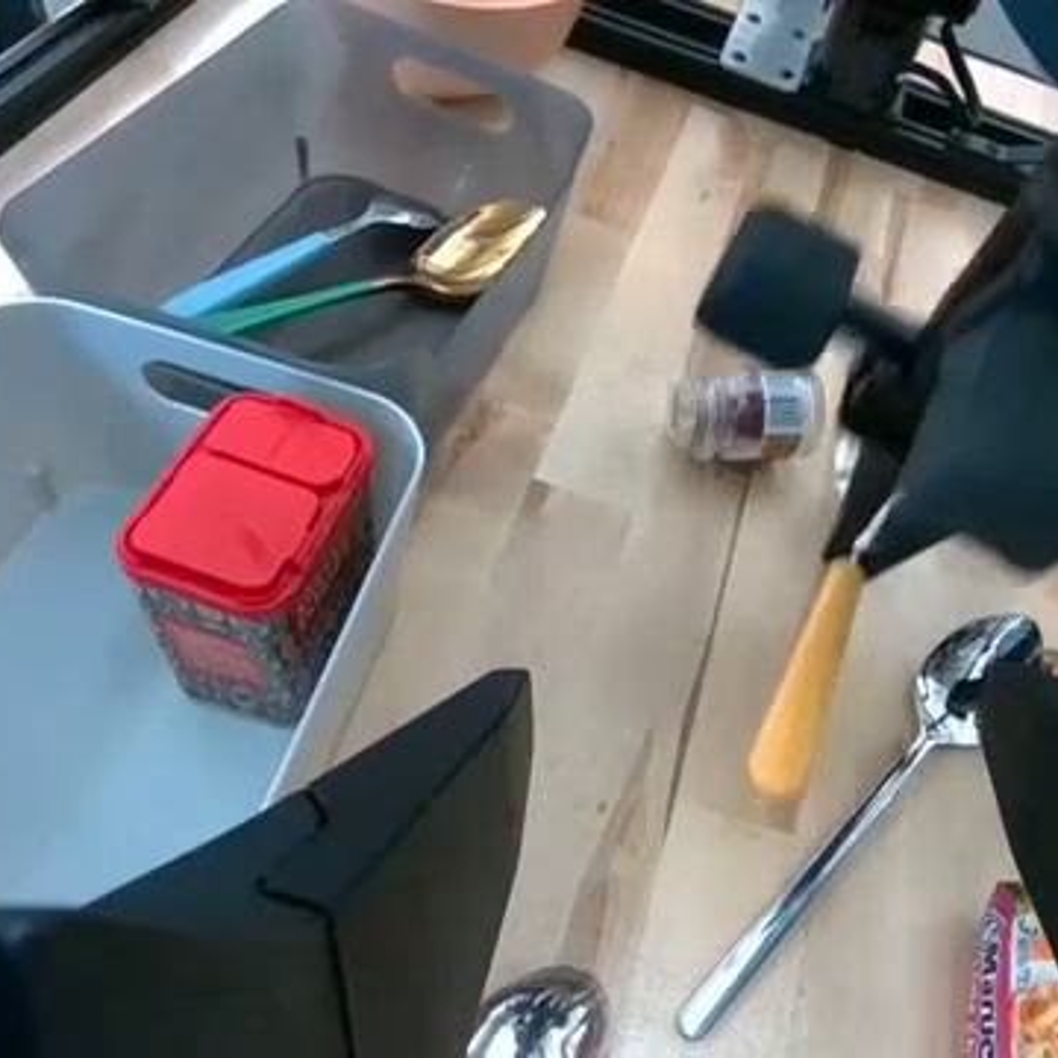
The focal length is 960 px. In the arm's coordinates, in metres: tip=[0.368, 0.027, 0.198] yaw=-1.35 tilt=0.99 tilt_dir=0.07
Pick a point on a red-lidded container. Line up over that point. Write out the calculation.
Red-lidded container: pixel (242, 553)
Spot straight below the gripper: (545, 1013)
Offset right in the picture: about -0.095 m
Offset up in the picture: about 0.091 m
Picture right, in the arm's axes = (cos(yaw), sin(yaw)) = (cos(-1.35), sin(-1.35)) = (0.219, -0.976)
Picture up, in the arm's axes = (-sin(yaw), cos(yaw)) = (0.976, 0.219)
Move = offset right * picture right + offset up * picture up = -0.095 * (0.219, -0.976) + 0.091 * (0.976, 0.219) = (0.068, 0.113) m
Goal = tip + move = (0.368, 0.027) + (0.068, 0.113) = (0.436, 0.140) m
Distance to move = sqrt(0.068^2 + 0.113^2) = 0.132 m
Lined up to begin with (within 0.02 m)? 0.132 >= 0.02, so no
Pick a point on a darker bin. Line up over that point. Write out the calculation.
Darker bin: pixel (506, 133)
Spot straight below the gripper: (545, 1013)
Offset right in the picture: about -0.053 m
Offset up in the picture: about 0.353 m
Picture right, in the arm's axes = (cos(yaw), sin(yaw)) = (cos(-1.35), sin(-1.35)) = (0.219, -0.976)
Picture up, in the arm's axes = (-sin(yaw), cos(yaw)) = (0.976, 0.219)
Move = offset right * picture right + offset up * picture up = -0.053 * (0.219, -0.976) + 0.353 * (0.976, 0.219) = (0.333, 0.129) m
Goal = tip + move = (0.368, 0.027) + (0.333, 0.129) = (0.701, 0.156) m
Distance to move = sqrt(0.333^2 + 0.129^2) = 0.357 m
Lined up to begin with (within 0.02 m)? 0.357 >= 0.02, so no
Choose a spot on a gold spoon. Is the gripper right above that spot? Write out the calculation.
Gold spoon: pixel (480, 242)
Spot straight below the gripper: (545, 1013)
Offset right in the picture: about -0.057 m
Offset up in the picture: about 0.307 m
Picture right, in the arm's axes = (cos(yaw), sin(yaw)) = (cos(-1.35), sin(-1.35)) = (0.219, -0.976)
Picture up, in the arm's axes = (-sin(yaw), cos(yaw)) = (0.976, 0.219)
Move = offset right * picture right + offset up * picture up = -0.057 * (0.219, -0.976) + 0.307 * (0.976, 0.219) = (0.287, 0.123) m
Goal = tip + move = (0.368, 0.027) + (0.287, 0.123) = (0.655, 0.150) m
Distance to move = sqrt(0.287^2 + 0.123^2) = 0.312 m
Lined up (within 0.02 m)? 0.312 >= 0.02, so no
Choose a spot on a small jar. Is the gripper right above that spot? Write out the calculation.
Small jar: pixel (747, 412)
Spot straight below the gripper: (545, 1013)
Offset right in the picture: about 0.061 m
Offset up in the picture: about 0.223 m
Picture right, in the arm's axes = (cos(yaw), sin(yaw)) = (cos(-1.35), sin(-1.35)) = (0.219, -0.976)
Picture up, in the arm's axes = (-sin(yaw), cos(yaw)) = (0.976, 0.219)
Move = offset right * picture right + offset up * picture up = 0.061 * (0.219, -0.976) + 0.223 * (0.976, 0.219) = (0.231, -0.011) m
Goal = tip + move = (0.368, 0.027) + (0.231, -0.011) = (0.599, 0.016) m
Distance to move = sqrt(0.231^2 + (-0.011)^2) = 0.231 m
Lined up (within 0.02 m)? 0.231 >= 0.02, so no
